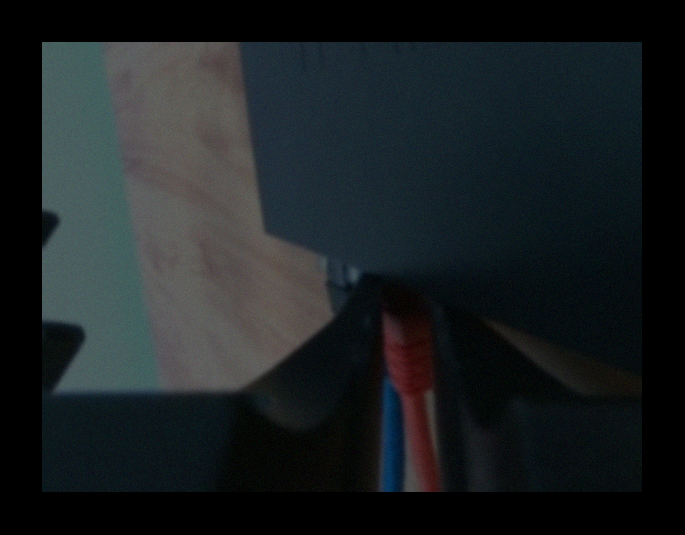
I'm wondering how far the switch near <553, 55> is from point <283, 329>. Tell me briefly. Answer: Estimated: 21.9cm.
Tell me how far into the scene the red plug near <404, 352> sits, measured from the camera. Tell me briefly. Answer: Its depth is about 14.1cm.
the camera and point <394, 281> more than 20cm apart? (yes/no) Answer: no
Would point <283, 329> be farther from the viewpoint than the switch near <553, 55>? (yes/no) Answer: yes
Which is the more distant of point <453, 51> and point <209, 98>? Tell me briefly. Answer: Point <209, 98>, by depth.
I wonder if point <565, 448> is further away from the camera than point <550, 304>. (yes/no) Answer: no
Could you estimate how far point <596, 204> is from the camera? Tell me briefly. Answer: About 7.2cm from the camera.
